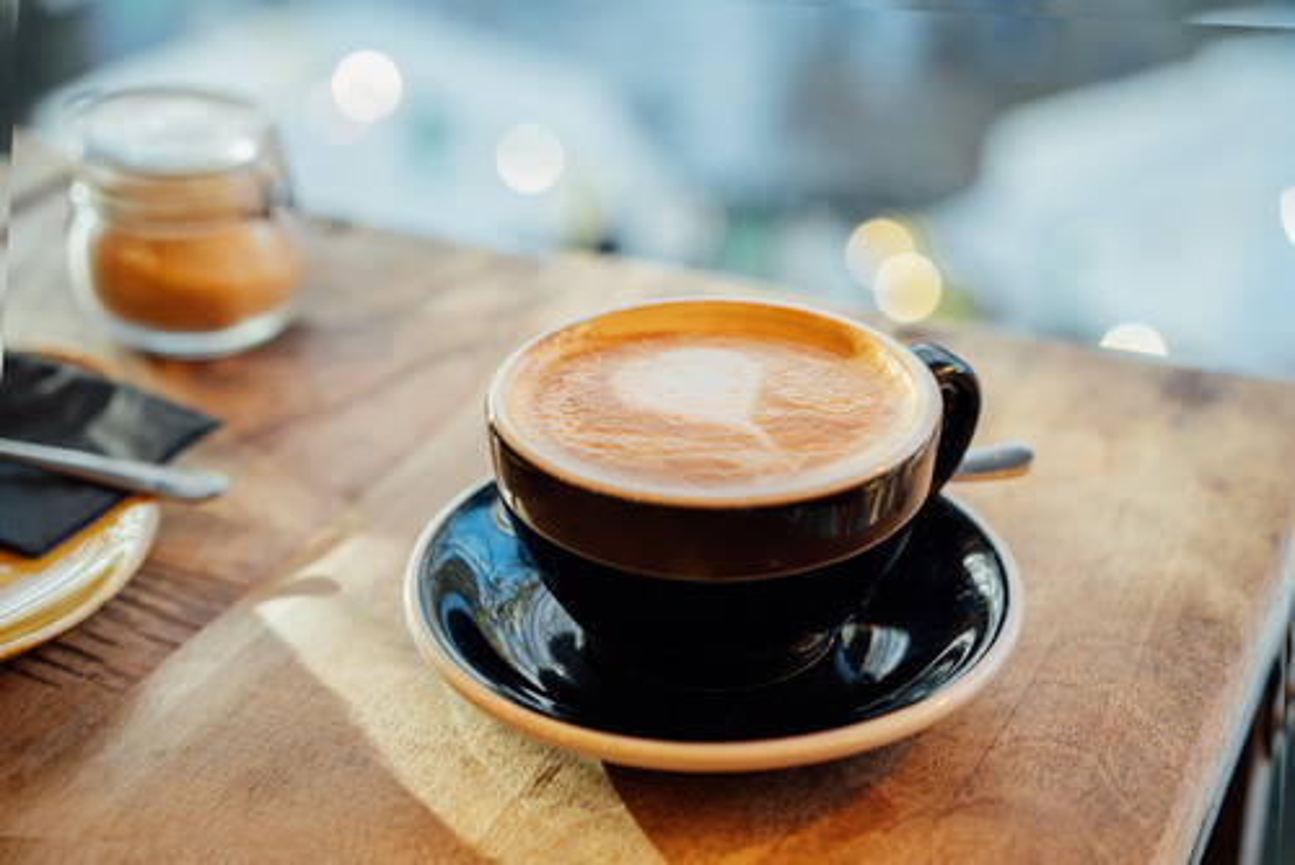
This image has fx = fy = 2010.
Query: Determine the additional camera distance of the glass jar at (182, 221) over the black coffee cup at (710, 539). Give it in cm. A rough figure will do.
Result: Just about 24 centimeters.
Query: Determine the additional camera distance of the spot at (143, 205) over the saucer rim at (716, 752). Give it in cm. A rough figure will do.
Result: Just about 24 centimeters.
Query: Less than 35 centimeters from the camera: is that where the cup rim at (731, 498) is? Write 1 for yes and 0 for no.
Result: 0
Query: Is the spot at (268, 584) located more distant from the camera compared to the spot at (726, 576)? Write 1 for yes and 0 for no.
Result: 1
